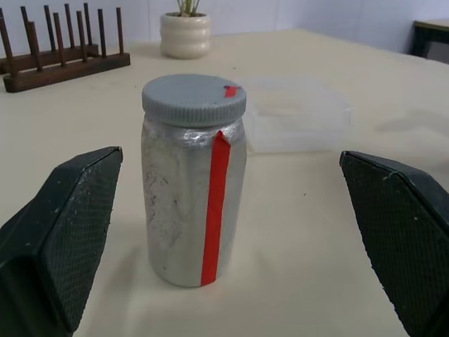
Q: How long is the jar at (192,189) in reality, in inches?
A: 4.2
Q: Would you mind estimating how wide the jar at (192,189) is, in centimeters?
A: 4.7
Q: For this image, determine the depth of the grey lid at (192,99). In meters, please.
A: 0.134
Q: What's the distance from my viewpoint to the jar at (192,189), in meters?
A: 0.141
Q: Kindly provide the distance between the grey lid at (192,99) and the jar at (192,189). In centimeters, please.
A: 3.8
